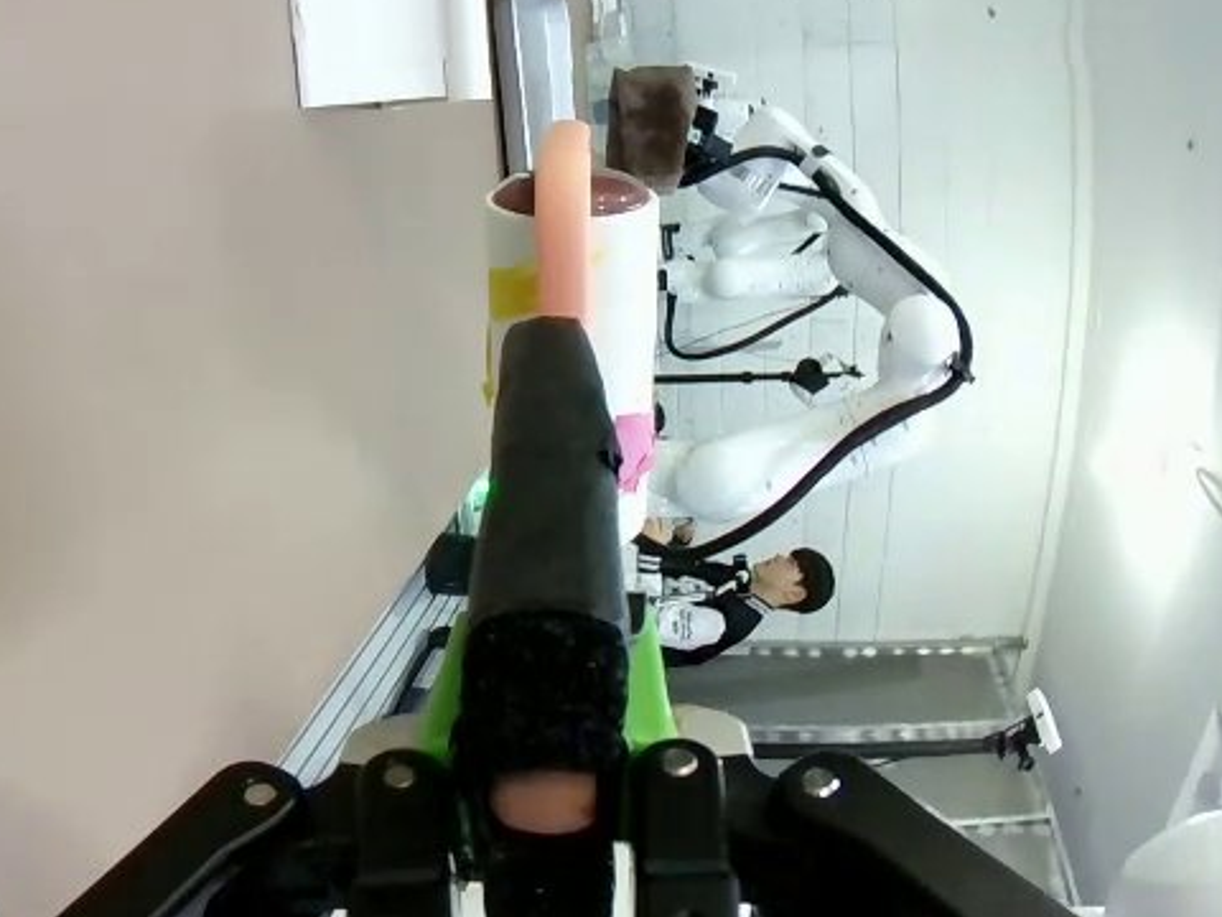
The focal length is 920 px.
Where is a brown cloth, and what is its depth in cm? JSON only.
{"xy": [653, 95], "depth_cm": 108.9}
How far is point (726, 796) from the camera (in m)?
0.101
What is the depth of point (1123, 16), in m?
2.644
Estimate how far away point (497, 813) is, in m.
0.104
